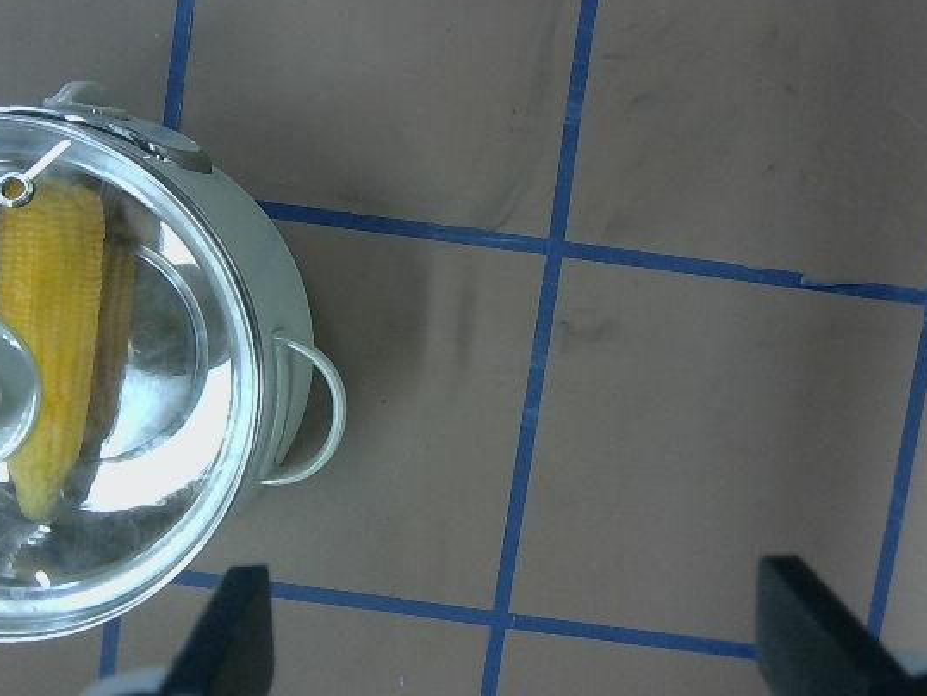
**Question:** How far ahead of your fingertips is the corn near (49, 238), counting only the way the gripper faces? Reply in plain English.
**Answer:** 240 mm in the pointing direction.

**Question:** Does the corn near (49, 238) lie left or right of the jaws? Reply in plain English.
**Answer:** Left!

